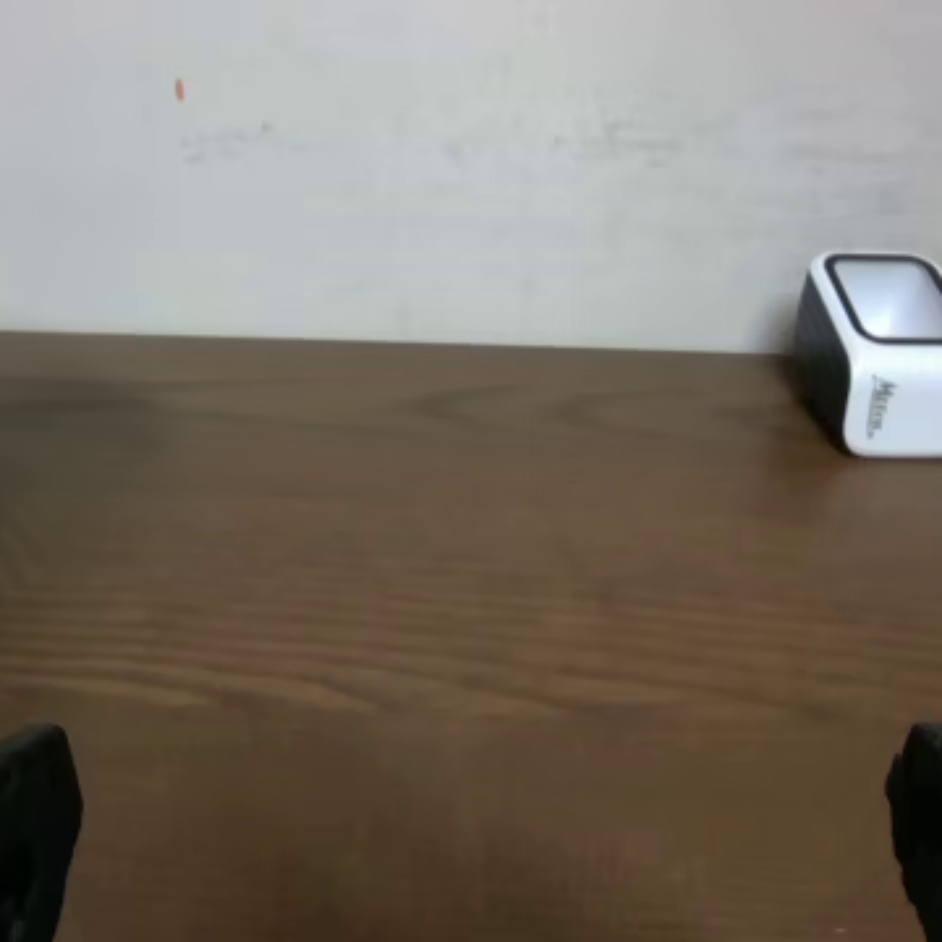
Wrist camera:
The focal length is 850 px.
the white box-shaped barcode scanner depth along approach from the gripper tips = 37.5 cm
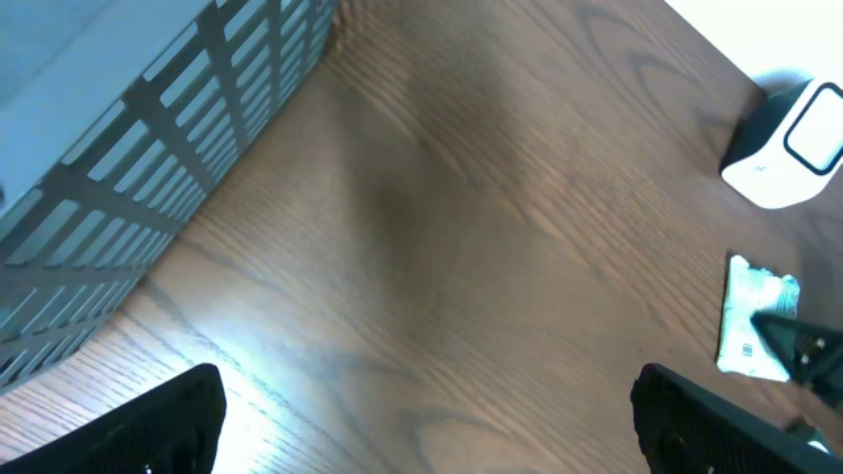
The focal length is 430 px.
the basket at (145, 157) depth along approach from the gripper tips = 11.1 cm
